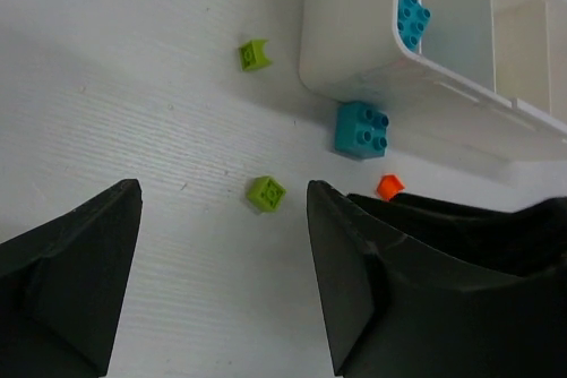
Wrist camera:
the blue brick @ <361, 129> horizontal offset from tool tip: Right 8.5 cm
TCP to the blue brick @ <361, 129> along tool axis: 11.6 cm
